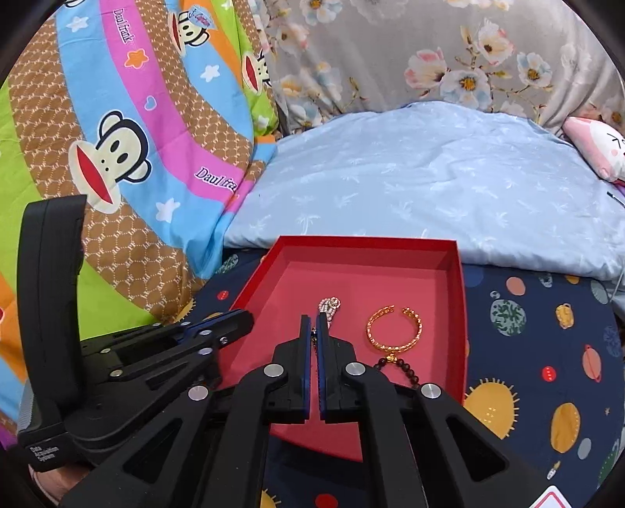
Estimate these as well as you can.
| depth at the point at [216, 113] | 54.7 cm |
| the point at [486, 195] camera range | 32.7 cm |
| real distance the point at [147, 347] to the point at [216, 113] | 65.8 cm |
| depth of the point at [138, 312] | 30.0 cm |
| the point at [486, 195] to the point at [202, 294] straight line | 51.3 cm |
